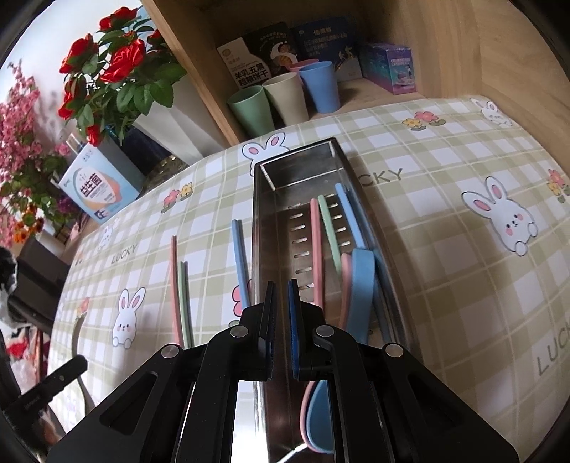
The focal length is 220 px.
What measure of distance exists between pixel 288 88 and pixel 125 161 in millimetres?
489

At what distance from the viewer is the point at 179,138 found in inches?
13.83

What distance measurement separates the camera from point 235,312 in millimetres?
185

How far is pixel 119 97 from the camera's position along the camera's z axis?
0.218 metres

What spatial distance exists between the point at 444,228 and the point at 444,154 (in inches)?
4.63

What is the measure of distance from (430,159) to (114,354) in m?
0.478

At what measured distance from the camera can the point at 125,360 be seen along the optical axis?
0.193 metres

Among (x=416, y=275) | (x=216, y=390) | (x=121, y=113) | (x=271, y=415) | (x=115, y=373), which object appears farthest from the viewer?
(x=121, y=113)

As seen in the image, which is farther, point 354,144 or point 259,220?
point 354,144

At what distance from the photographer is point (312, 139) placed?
30.4cm

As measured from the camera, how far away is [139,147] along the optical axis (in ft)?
1.755

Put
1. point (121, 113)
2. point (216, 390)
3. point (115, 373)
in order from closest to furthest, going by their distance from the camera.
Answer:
point (216, 390)
point (115, 373)
point (121, 113)

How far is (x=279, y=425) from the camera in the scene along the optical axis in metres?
0.104

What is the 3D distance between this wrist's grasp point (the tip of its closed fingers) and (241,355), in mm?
59

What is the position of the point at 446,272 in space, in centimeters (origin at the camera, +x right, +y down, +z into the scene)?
(12.9, 2.8, 13.5)

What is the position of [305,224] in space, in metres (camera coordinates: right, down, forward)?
(0.024, -0.011, 0.215)

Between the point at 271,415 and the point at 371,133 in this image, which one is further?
the point at 371,133

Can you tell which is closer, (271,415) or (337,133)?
(271,415)

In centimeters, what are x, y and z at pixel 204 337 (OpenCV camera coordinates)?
(-7.2, 9.4, 18.1)

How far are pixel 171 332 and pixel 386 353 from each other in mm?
211

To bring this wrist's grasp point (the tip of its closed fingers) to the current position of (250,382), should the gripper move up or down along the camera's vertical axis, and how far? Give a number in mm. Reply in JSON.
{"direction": "down", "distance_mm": 78}

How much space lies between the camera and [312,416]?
94 mm

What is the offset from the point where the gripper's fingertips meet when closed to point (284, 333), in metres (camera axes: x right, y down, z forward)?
(0.001, 0.039, 0.030)

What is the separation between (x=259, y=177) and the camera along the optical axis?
22.6cm

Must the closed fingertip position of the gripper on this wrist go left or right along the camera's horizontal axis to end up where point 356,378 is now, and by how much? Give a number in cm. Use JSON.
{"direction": "right", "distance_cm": 2.3}

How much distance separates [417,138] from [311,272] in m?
0.230
